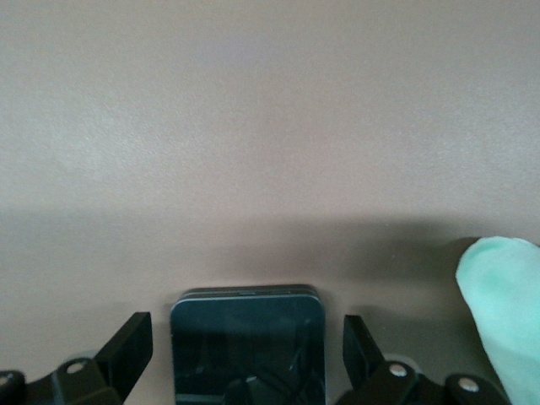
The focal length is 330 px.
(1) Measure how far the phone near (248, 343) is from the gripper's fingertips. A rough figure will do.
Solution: 1 centimetre
